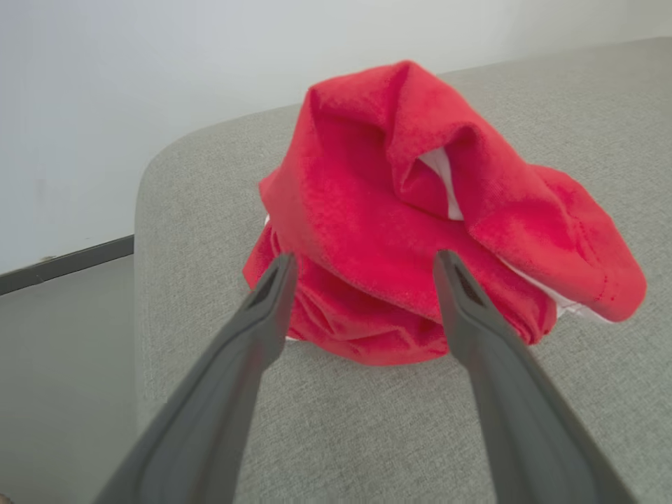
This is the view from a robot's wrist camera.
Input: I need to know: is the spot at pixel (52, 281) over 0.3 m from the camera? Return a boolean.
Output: true
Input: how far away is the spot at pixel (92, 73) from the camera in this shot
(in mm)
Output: 510 mm
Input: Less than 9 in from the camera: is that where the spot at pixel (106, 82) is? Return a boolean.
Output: false
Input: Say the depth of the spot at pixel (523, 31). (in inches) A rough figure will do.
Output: 28 in
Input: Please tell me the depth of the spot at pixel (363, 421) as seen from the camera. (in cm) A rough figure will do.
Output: 16 cm
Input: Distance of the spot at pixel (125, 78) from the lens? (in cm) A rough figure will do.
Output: 53 cm
